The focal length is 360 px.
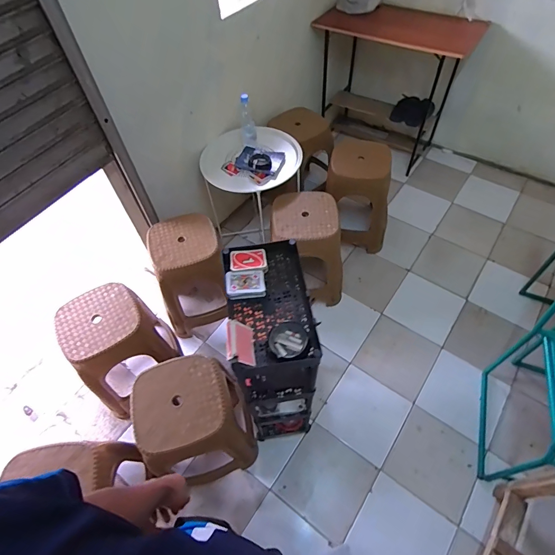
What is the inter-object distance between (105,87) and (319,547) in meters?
1.63

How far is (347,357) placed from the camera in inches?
61.67

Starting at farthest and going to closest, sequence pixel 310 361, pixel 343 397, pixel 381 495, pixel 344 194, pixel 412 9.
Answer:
pixel 412 9 > pixel 344 194 > pixel 343 397 > pixel 381 495 > pixel 310 361

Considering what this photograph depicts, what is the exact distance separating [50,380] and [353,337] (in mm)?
1332

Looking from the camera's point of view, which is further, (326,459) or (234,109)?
(234,109)

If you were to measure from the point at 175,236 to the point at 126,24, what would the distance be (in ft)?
2.25

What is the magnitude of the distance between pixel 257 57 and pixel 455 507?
6.525 ft

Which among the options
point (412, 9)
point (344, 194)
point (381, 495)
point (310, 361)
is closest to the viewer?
point (310, 361)

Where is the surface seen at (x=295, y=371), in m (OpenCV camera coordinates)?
(0.048, 0.257, 0.980)

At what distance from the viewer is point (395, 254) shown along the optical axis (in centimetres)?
186.9

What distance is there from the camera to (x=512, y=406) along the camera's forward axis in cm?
143.0

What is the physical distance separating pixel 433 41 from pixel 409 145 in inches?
22.47

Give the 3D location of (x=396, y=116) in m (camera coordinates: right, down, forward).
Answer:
(0.706, -0.958, 2.129)

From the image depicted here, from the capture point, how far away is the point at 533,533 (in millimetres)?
1258

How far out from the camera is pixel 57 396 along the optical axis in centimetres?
150.4

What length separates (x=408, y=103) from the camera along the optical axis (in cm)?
207.0

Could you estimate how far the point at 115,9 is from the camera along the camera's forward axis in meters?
1.02

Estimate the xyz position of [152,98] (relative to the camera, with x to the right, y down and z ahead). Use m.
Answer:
(-0.430, -0.617, 1.231)

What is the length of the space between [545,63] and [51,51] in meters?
2.08

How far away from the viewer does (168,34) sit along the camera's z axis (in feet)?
3.88

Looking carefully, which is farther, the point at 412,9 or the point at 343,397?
the point at 412,9

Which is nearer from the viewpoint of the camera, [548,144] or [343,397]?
[343,397]

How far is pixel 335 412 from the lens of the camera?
145.6 cm
